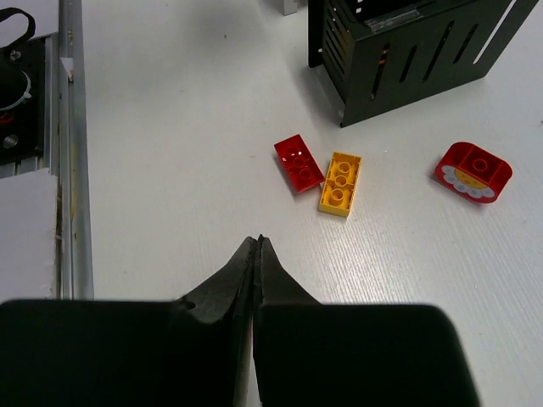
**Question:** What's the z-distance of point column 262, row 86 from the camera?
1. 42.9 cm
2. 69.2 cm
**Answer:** 1

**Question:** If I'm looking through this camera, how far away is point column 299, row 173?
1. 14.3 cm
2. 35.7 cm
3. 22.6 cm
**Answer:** 2

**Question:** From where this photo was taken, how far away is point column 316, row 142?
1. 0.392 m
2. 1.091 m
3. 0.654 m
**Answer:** 1

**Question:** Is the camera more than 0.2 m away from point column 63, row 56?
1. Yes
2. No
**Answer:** 1

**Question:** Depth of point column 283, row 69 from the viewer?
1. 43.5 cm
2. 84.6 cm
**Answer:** 1

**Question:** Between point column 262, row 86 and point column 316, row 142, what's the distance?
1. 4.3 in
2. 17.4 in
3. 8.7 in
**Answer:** 1

